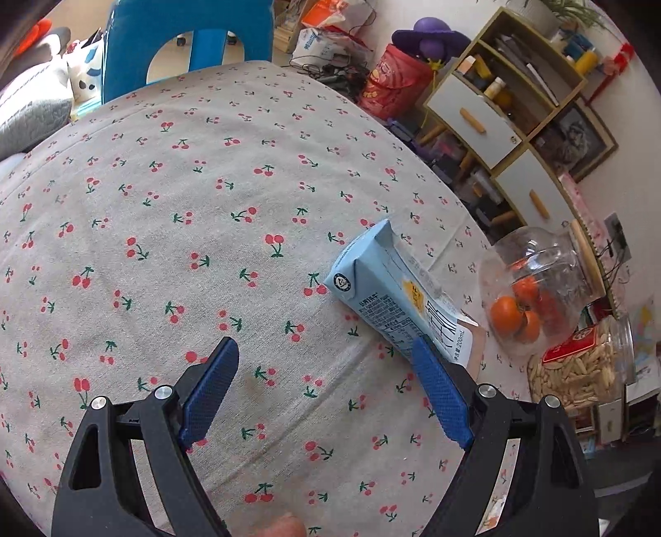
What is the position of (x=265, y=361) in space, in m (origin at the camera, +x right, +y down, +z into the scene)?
(-0.032, 0.047, 0.128)

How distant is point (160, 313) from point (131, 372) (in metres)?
0.04

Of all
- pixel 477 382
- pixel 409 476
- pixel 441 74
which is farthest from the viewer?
pixel 441 74

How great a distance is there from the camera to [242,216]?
159mm

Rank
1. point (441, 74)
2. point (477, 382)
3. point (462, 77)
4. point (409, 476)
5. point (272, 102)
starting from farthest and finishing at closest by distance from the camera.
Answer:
point (441, 74), point (462, 77), point (272, 102), point (477, 382), point (409, 476)

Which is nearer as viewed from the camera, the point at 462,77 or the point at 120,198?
the point at 120,198

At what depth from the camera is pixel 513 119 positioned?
66.6 centimetres

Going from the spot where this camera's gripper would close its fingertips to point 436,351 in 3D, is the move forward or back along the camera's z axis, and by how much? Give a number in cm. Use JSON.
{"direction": "back", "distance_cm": 3.1}

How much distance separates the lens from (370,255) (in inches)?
5.09

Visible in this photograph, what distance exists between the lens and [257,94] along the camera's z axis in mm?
229

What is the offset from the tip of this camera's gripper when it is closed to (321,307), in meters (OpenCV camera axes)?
(-0.002, -0.014, 0.023)

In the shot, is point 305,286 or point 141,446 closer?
point 141,446

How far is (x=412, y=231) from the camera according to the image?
0.700ft

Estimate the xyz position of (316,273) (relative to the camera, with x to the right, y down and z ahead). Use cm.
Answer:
(-0.6, 0.0, 16.1)

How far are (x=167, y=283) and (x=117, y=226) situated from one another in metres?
0.06

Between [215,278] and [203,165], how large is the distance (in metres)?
0.09

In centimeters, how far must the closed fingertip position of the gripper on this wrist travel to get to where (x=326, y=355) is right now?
1.7

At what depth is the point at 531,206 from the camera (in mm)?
697

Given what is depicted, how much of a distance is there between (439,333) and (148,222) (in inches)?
7.73

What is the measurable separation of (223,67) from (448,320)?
40.7cm

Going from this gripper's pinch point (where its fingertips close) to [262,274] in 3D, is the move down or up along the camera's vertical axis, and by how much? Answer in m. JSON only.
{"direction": "up", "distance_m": 0.034}

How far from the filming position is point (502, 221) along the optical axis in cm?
84.3

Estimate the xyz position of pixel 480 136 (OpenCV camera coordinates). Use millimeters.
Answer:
(574, -509, 714)

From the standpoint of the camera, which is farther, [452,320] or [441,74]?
[441,74]

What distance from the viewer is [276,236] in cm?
16.3

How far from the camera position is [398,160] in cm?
25.8

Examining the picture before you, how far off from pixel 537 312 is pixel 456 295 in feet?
0.30
